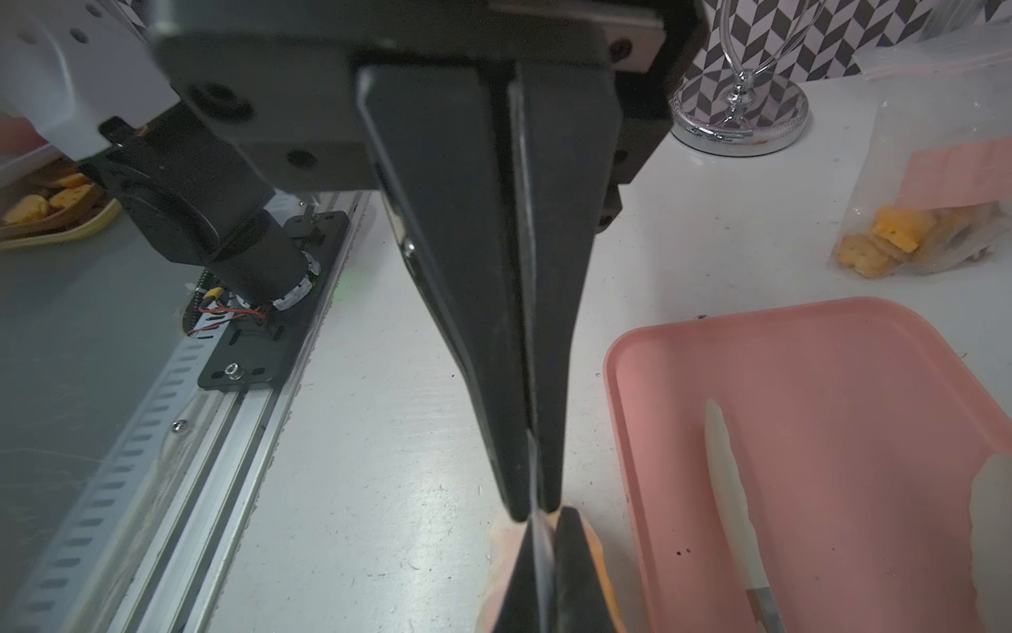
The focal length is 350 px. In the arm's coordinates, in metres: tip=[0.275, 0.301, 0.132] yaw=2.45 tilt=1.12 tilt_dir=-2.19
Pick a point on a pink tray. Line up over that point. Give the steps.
Pink tray: at (849, 411)
Going straight down, the gripper lands at: (542, 532)
Offset right in the image ≈ 0.172 m
Offset up in the image ≈ 0.076 m
Image right, in the arm's axes = (cos(yaw), sin(yaw)) = (cos(2.45), sin(2.45)) = (-0.770, 0.638)
Image up, in the arm's axes = (-sin(yaw), cos(yaw)) = (-0.638, -0.770)
Move = offset right * image right + offset up * image up = 0.172 * (-0.770, 0.638) + 0.076 * (-0.638, -0.770) = (-0.181, 0.051) m
New position = tip + move = (0.275, 0.301) + (-0.181, 0.051) = (0.094, 0.352) m
Distance to move = sqrt((-0.181)^2 + 0.051^2) = 0.188 m
Already lined up (within 0.02 m)? 0.188 >= 0.02, so no
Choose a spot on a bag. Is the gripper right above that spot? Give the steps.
Bag: at (938, 180)
Going straight down, the gripper lands at: (542, 532)
Offset right in the image ≈ 0.316 m
Offset up in the image ≈ 0.250 m
Image right, in the arm's axes = (cos(yaw), sin(yaw)) = (cos(2.45), sin(2.45)) = (-0.770, 0.638)
Image up, in the arm's axes = (-sin(yaw), cos(yaw)) = (-0.638, -0.770)
Move = offset right * image right + offset up * image up = 0.316 * (-0.770, 0.638) + 0.250 * (-0.638, -0.770) = (-0.403, 0.009) m
New position = tip + move = (0.275, 0.301) + (-0.403, 0.009) = (-0.128, 0.310) m
Distance to move = sqrt((-0.403)^2 + 0.009^2) = 0.403 m
Lined up (within 0.02 m)? 0.403 >= 0.02, so no
